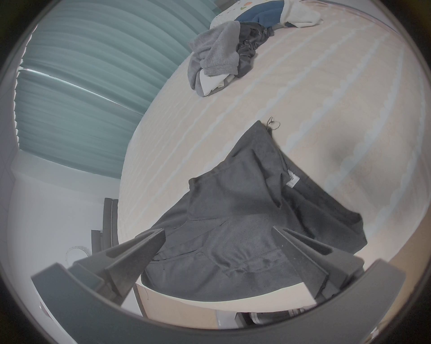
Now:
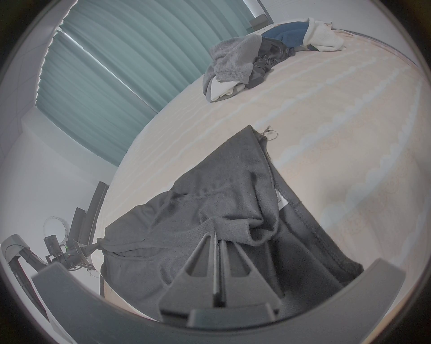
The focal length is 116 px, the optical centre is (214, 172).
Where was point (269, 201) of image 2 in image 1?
[286, 180]
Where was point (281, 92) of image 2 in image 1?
[272, 79]
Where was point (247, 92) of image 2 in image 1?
[238, 82]
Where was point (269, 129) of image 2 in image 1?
[271, 120]
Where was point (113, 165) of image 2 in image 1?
[113, 178]
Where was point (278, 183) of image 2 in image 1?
[289, 165]
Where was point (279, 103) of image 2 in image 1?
[274, 92]
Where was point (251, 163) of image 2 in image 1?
[265, 154]
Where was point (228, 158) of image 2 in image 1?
[245, 152]
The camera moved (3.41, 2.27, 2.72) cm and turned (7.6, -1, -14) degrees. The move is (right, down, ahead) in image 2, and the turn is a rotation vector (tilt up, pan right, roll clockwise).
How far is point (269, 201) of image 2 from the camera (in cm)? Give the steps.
Match in image 1: (286, 180)
Lens distortion: too large to triangulate
Estimated depth ≈ 9.8 cm
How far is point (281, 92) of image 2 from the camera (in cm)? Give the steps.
Match in image 1: (272, 79)
Lens distortion: too large to triangulate
Estimated depth ≈ 17.3 cm
